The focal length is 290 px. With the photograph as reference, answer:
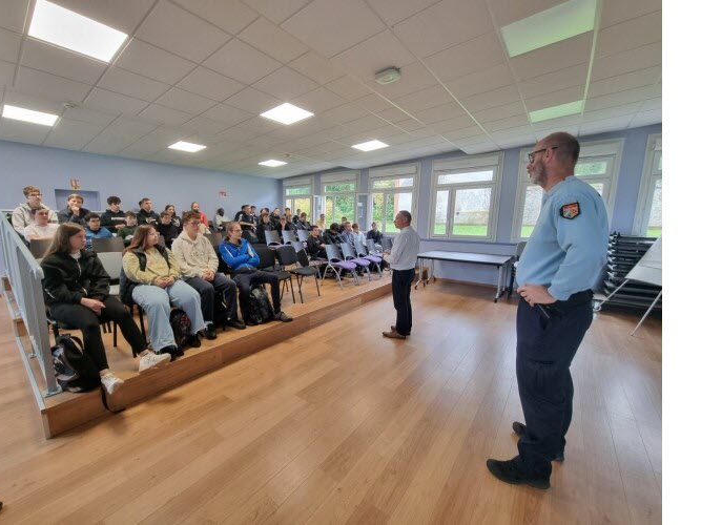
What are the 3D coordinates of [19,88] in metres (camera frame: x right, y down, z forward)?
(-3.84, -2.02, 2.86)

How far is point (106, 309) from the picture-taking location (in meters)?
1.97

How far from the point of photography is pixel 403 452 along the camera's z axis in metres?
1.72

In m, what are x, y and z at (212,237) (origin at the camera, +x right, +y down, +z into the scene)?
(-1.97, -0.35, 3.88)

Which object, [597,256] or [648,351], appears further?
[648,351]

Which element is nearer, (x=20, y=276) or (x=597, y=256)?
(x=597, y=256)

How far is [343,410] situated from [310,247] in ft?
13.3

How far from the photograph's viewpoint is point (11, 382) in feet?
6.32

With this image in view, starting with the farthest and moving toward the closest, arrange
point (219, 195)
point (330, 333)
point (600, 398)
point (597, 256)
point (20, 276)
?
point (219, 195), point (330, 333), point (600, 398), point (20, 276), point (597, 256)

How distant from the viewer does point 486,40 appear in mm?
2641

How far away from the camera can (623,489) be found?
64.8 inches

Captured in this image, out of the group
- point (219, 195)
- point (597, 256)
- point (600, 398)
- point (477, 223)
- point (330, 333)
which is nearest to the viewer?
point (597, 256)

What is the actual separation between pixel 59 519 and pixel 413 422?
1888 mm

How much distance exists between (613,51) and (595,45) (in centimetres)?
26

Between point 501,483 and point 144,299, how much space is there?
2.60 metres

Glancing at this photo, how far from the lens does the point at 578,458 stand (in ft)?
6.02

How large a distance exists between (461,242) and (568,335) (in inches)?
232

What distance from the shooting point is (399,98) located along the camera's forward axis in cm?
372

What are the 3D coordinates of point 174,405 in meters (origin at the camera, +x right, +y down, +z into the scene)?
(-1.24, 1.01, 1.89)

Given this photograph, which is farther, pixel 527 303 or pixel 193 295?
pixel 193 295

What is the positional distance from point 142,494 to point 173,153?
667 centimetres

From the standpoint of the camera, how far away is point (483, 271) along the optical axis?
21.9ft

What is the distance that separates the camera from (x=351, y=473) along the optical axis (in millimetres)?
1530
